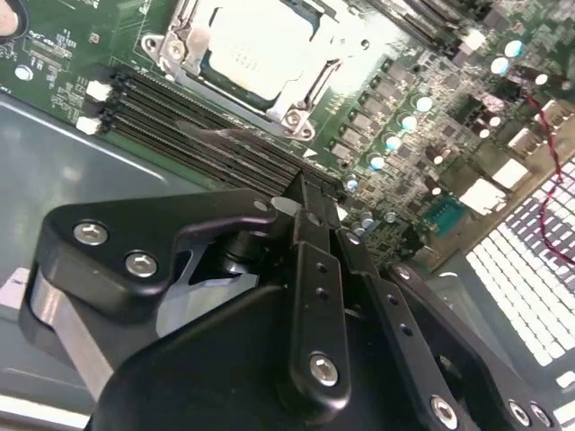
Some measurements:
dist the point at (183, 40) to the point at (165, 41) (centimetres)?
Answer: Straight line: 0.9 centimetres.
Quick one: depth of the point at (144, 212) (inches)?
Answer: Estimated at 3.3 inches.
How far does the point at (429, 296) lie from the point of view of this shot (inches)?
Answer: Looks like 4.5 inches.
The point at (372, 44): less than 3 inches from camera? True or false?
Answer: False
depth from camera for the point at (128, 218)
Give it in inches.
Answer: Depth: 3.2 inches.
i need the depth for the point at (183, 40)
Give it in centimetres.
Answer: About 17.7 centimetres from the camera.
